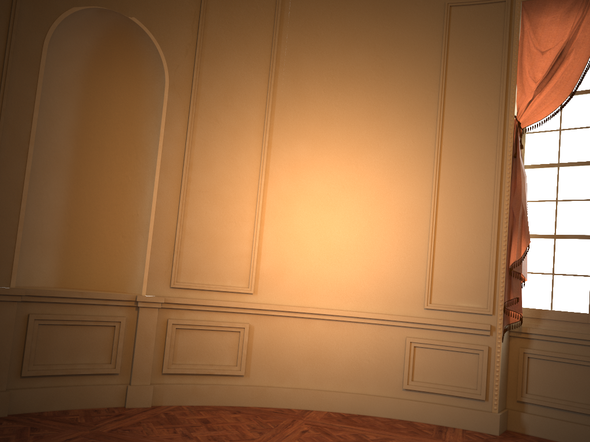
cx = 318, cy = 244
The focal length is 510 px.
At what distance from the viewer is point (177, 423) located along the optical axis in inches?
147

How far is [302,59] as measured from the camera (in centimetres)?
471

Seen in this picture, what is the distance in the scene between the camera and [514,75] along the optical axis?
443cm

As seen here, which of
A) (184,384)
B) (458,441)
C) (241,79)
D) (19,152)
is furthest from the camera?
(241,79)

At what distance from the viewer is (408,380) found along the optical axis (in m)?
4.44

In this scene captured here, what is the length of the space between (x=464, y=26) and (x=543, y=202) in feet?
5.72

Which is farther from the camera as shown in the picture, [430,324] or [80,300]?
[430,324]

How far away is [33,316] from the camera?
370 cm

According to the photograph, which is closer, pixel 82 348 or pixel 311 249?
pixel 82 348

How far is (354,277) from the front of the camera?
4.59 metres

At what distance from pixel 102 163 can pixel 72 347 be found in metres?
1.59

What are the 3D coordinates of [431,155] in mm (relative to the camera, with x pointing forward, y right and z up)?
(4597, 1019, 806)

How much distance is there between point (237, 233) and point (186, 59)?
1.56 metres

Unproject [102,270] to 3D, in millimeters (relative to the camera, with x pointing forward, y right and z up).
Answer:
(4392, -1855, -221)

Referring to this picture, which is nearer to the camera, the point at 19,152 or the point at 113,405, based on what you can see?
the point at 19,152

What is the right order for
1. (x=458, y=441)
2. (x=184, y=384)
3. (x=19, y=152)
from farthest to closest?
(x=184, y=384), (x=458, y=441), (x=19, y=152)

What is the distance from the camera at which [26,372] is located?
3.67 m

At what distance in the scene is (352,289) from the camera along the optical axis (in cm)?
458

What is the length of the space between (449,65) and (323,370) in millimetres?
2976

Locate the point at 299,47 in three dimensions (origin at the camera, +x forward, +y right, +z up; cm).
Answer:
(472, -17, 182)

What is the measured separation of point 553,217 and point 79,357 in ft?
13.2

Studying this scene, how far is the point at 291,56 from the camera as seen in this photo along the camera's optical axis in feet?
15.4

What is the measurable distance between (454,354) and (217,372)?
6.67 feet
